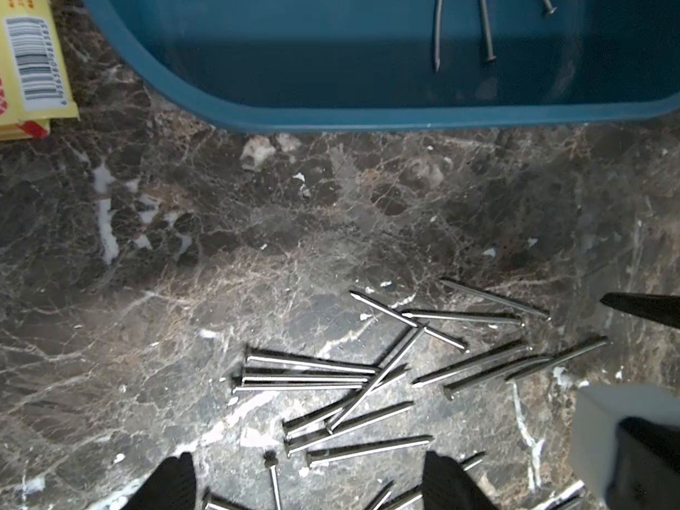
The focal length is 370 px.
- wrist-cam end effector alignment to the storage box @ (306, 57): 0.002 m to the left, 0.090 m up.
- remaining gripper advance to the storage box @ (306, 57): 0.128 m.
